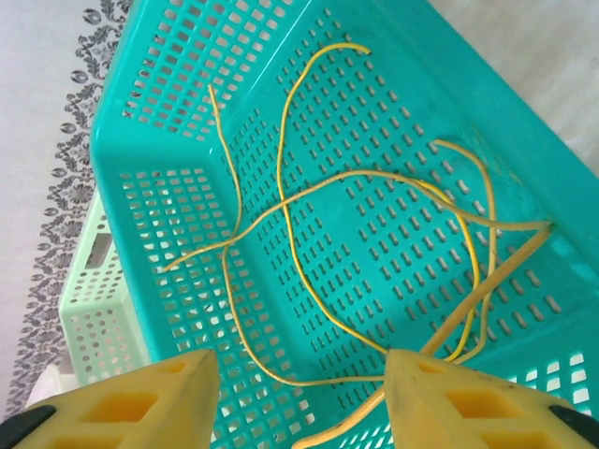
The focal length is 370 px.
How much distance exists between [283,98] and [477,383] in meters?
0.273

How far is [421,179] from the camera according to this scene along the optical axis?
0.225m

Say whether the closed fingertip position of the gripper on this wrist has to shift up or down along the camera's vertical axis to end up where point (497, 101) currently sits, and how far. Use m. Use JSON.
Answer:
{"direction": "up", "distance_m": 0.072}

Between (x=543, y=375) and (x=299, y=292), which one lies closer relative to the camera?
(x=543, y=375)

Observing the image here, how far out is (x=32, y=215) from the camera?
0.439 m

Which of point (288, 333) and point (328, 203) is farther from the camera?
point (288, 333)

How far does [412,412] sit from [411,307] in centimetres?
16.8

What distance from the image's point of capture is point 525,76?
19.0cm

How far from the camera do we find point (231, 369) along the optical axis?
0.885 feet

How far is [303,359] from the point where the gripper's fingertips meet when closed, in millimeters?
212

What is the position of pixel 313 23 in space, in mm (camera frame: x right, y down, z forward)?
(10, -155, 277)

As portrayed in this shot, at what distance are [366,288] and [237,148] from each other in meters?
0.180

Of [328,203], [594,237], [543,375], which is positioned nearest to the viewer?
[594,237]

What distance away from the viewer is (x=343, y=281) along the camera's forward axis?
0.877ft

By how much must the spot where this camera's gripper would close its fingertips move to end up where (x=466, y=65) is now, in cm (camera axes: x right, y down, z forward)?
(5.0, -8.4, 1.6)

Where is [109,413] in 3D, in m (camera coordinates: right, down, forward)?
(-0.036, 0.036, 0.070)

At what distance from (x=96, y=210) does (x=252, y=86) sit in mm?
218

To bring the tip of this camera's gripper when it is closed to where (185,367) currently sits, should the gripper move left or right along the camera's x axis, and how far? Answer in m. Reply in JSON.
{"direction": "left", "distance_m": 0.025}

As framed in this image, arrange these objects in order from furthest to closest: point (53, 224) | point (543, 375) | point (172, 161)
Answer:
point (53, 224) > point (172, 161) > point (543, 375)

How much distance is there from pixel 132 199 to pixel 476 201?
0.863 ft

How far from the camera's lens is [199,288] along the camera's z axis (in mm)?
296

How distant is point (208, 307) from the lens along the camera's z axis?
295mm

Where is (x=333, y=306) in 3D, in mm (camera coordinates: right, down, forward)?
(25, 58, 274)

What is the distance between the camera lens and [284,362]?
0.951ft

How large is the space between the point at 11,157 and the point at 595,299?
1.640 feet

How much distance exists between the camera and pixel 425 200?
0.223 meters
